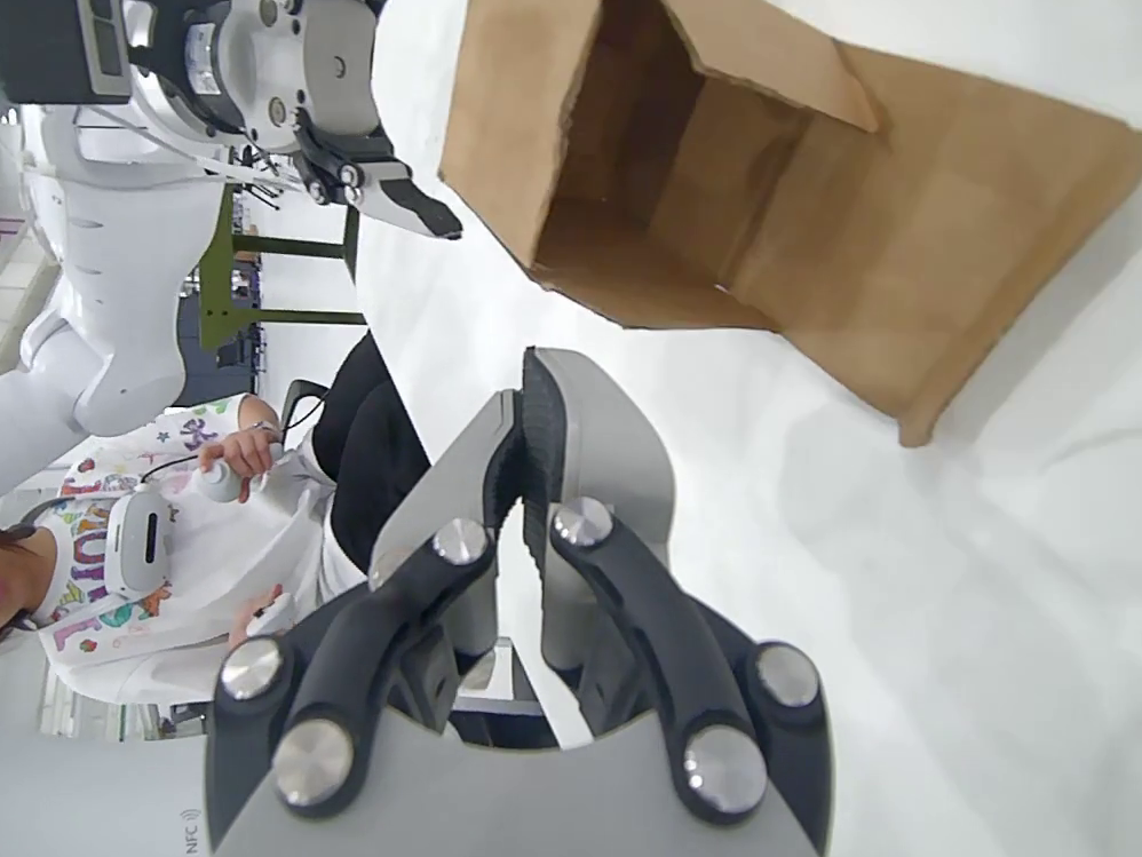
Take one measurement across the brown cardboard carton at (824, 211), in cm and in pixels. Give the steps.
Real span ≈ 17.8 cm
Edge pixels: (457, 72), (1036, 292)
Span in the image = √((1036 − 457)² + (292 − 72)²) = 619 px
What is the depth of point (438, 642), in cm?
7.6
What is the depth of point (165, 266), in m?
0.394
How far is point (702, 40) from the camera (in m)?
0.112
